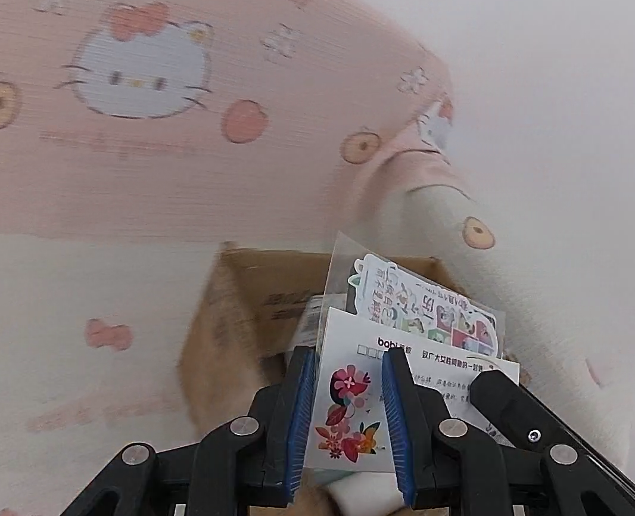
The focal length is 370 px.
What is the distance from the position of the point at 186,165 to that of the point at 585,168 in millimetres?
602

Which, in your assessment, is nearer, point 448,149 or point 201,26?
point 201,26

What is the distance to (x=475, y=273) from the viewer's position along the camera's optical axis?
0.47 m

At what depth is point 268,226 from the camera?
0.59 m

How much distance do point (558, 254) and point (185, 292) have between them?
550mm

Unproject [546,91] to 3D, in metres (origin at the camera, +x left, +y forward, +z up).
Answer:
(-0.385, 0.493, 0.292)

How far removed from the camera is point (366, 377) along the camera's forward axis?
0.13 metres

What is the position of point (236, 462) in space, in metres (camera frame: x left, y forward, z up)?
(0.018, 0.069, -0.043)

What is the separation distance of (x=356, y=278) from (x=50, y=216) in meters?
0.45

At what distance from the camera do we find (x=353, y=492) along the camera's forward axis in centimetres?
21.6

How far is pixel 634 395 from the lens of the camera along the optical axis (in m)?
0.36

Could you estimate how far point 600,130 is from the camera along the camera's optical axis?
42.8 centimetres

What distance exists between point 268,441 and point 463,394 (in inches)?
4.11

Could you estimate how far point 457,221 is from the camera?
0.50 metres

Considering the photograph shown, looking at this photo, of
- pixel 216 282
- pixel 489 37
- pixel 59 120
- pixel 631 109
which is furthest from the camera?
pixel 489 37

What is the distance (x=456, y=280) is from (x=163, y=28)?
1.676ft

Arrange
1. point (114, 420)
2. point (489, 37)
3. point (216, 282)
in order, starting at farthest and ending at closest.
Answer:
point (489, 37), point (114, 420), point (216, 282)

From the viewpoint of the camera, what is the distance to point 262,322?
0.35m

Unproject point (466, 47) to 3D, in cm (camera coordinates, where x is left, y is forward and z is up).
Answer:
(-28.4, 60.0, 42.4)

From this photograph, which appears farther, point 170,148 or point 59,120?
point 170,148

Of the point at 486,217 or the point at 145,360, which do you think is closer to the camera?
the point at 145,360

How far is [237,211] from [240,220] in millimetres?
16

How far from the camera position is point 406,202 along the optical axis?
1.814 ft
